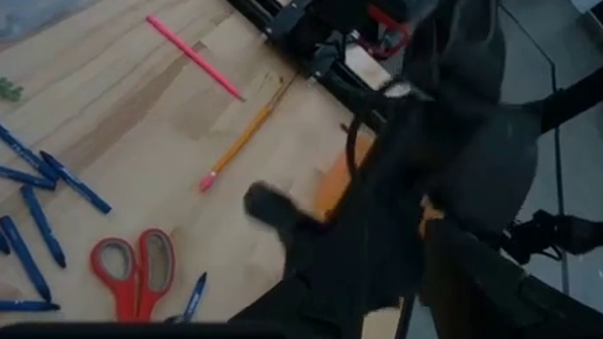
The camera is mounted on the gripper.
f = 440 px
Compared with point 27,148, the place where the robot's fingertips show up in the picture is lower.
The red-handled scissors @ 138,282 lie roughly 42 cm from the fingertips.
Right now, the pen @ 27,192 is 45 cm from the gripper tips.
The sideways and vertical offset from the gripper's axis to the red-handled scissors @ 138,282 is 24 cm left and 21 cm down.
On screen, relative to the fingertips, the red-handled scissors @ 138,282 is lower.
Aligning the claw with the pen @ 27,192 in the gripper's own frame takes 33 cm left and 11 cm down.
